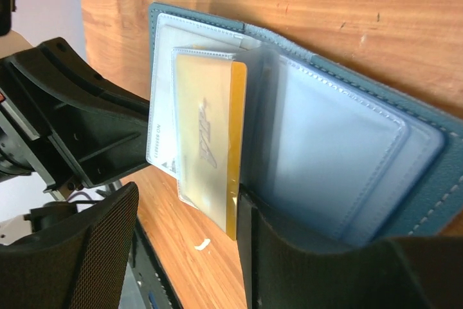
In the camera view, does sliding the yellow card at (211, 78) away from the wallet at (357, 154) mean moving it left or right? left
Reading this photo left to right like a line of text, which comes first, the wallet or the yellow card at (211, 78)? the yellow card
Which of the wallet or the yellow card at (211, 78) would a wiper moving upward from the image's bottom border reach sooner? the wallet
